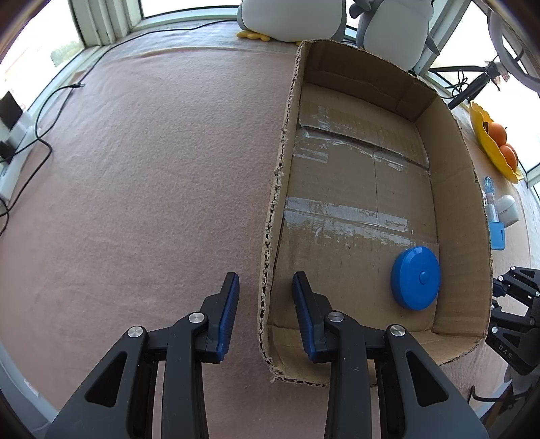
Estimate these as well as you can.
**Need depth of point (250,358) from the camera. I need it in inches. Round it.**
5 inches.

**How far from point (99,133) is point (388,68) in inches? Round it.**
13 inches.

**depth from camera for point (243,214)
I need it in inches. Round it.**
6 inches.

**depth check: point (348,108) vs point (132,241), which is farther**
Point (348,108).

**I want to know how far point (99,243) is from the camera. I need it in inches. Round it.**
5 inches.

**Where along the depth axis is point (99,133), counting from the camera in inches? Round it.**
6 inches.

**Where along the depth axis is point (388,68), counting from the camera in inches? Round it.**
6 inches.

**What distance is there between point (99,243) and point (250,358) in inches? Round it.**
6 inches.

